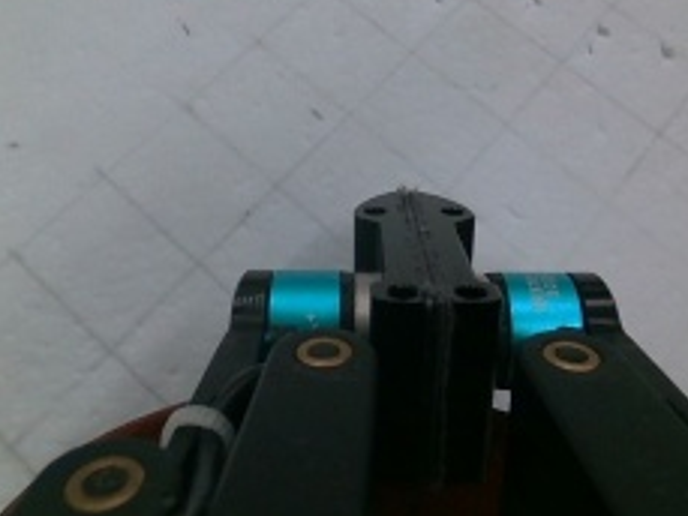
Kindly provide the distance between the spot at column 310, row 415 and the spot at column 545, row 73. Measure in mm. Looks like 95 mm.
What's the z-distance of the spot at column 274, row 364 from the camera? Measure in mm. It's about 69 mm away.
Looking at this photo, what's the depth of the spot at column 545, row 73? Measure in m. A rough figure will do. About 0.13 m.
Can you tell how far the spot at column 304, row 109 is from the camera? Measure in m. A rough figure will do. That's 0.12 m.
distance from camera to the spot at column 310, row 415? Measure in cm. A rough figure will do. The depth is 6 cm.
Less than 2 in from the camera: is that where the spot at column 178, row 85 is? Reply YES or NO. NO
